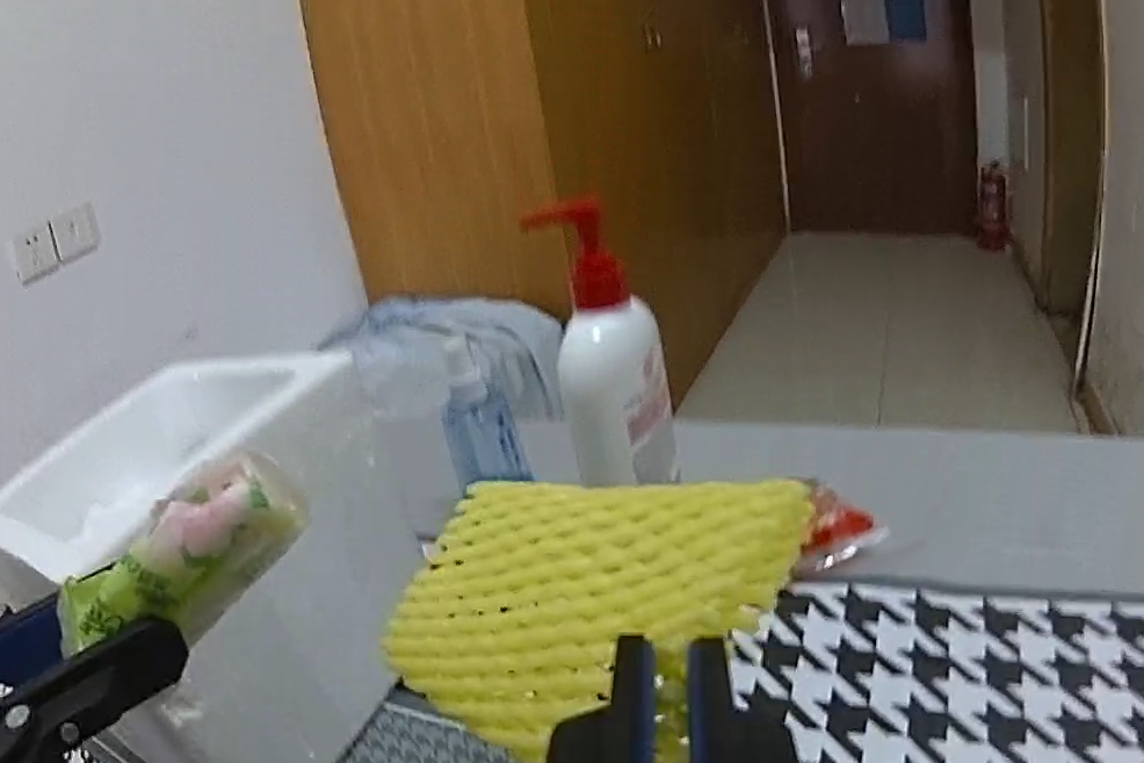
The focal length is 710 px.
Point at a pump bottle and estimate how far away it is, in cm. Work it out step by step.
Position in the image: (614, 380)
Endpoints: (558, 353), (659, 332)
Apparent size = √((659 - 558)² + (353 - 332)²) = 103 px
Physical size ≈ 5.3 cm
Distance from the camera = focal length × physical size / apparent size = 710 × 5.3 / 103 = 36.5 cm
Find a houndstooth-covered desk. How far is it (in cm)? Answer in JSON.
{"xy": [1016, 682], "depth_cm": 28.9}
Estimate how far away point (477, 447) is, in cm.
42.4
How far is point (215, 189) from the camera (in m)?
1.152
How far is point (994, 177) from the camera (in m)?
3.051
